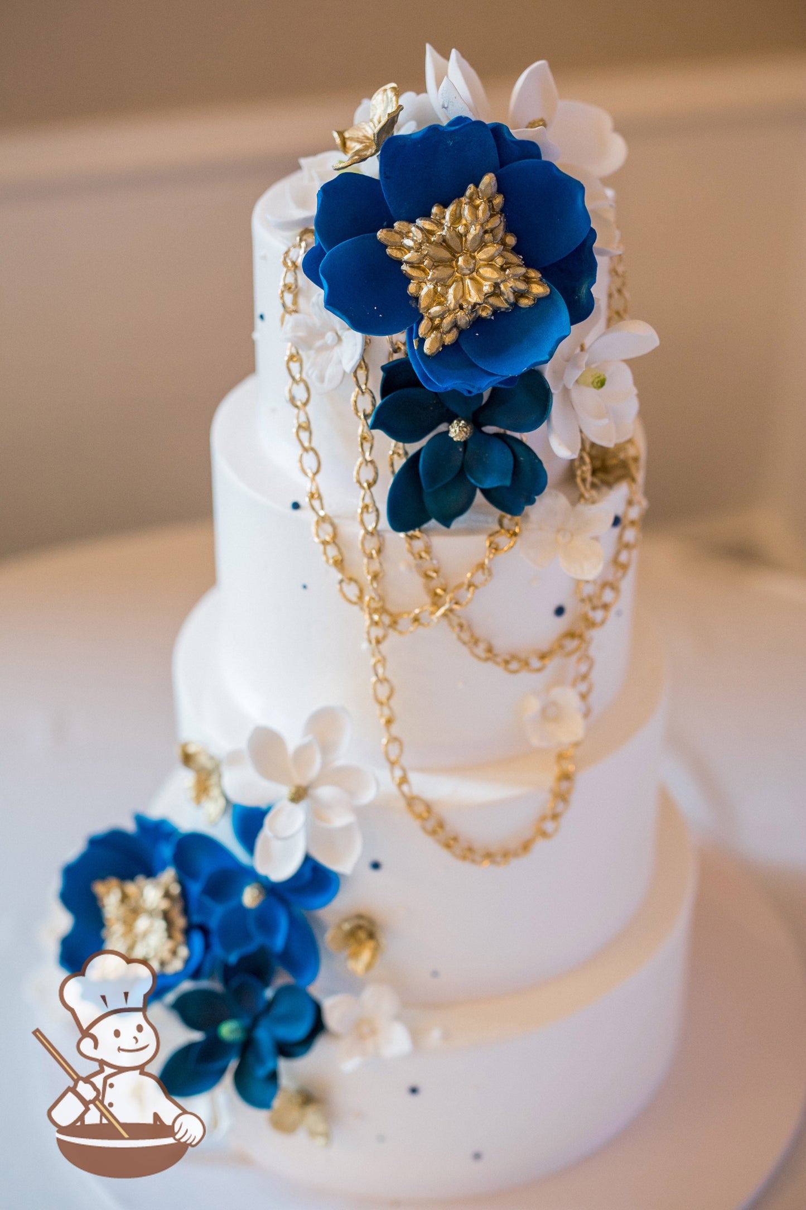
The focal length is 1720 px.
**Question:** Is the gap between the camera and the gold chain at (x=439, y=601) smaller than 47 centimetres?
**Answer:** No

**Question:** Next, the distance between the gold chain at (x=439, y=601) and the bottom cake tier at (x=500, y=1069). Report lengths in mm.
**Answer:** 214 millimetres

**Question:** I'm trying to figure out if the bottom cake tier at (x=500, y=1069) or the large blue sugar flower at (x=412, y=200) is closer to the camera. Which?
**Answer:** The large blue sugar flower

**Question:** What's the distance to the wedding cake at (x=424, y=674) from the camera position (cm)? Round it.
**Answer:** 70 centimetres

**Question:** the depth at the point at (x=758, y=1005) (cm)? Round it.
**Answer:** 89 centimetres

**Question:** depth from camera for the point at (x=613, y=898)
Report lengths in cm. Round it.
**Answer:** 77 centimetres

